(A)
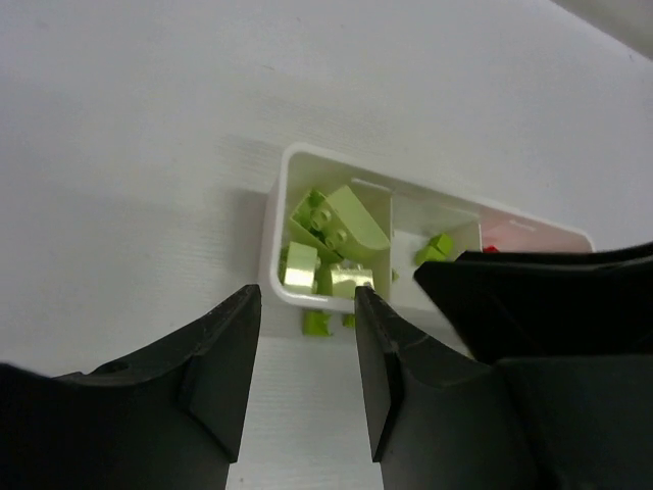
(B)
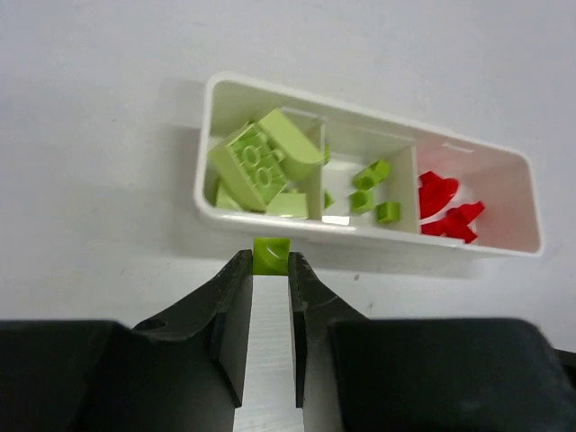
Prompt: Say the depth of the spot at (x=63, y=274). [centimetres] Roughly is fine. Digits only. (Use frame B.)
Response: 22

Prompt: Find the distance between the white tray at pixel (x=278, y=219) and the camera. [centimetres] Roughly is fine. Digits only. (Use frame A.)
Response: 22

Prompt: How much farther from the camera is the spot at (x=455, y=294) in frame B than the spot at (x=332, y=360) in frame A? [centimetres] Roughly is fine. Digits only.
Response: 5

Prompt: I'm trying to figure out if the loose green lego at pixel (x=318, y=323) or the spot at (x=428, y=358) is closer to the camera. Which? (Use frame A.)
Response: spot at (x=428, y=358)

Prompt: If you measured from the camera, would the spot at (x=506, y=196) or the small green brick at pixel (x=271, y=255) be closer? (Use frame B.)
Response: small green brick at pixel (x=271, y=255)

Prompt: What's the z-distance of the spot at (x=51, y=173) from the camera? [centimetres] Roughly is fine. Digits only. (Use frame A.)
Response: 23

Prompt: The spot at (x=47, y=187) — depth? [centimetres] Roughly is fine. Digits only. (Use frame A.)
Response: 23

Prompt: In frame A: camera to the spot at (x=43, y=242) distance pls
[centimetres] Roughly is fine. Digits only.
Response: 22

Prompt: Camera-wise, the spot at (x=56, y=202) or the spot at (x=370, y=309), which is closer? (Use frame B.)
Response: spot at (x=56, y=202)

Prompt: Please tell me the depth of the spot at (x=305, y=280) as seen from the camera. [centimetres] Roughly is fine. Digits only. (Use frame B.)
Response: 11

